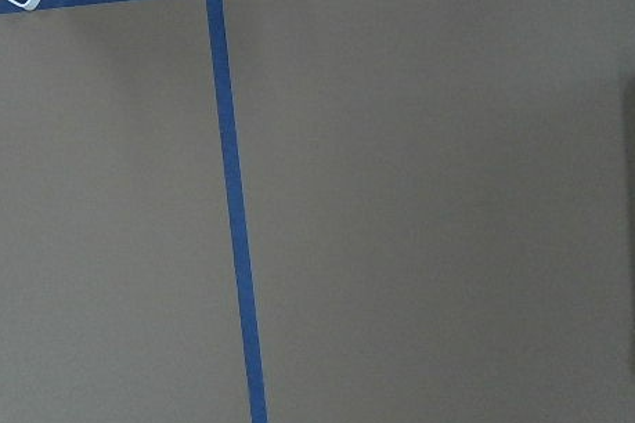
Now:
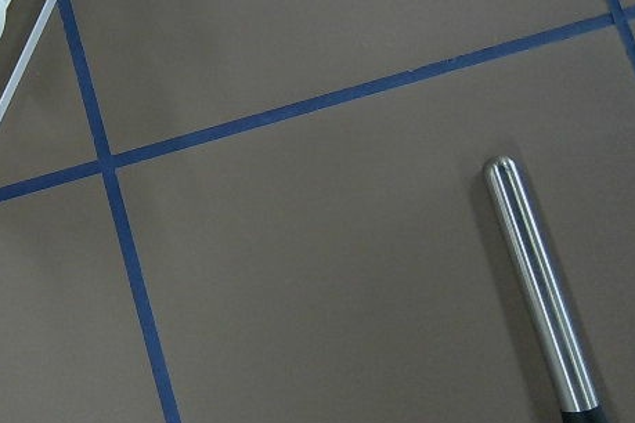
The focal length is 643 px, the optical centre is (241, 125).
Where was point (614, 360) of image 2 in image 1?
out of view
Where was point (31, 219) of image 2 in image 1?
[117, 31]
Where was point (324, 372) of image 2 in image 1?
[417, 258]
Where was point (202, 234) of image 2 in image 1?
[310, 84]
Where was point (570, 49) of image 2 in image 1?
out of view
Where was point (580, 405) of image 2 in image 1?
out of view
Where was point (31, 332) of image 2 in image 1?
[101, 157]
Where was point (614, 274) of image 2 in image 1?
out of view
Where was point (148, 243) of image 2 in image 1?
[246, 84]
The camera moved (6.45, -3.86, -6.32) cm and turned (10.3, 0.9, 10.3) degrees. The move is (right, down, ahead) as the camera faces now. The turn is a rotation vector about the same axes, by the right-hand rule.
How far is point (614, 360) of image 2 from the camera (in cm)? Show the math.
In image 1: out of view, so can't triangulate
Depth ~ 44.6 cm
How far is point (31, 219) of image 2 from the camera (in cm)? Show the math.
In image 1: (117, 31)
Lens distortion: small
With the camera's turn undone = (117, 31) rotated by (-10.3, -0.9, -10.3) degrees = (103, 171)
Disparity in x = 103 - 31 = 72 px
Pixels from centre = 103 - 241 = -138 px
Depth = (focal length * move right - pixels from centre * move ahead) / disparity = (643 * 6.45 - (-138) * (-6.32)) / 72 = (4147.35 - 872.16) / 72 = 3275.19 / 72 = 45.5 cm
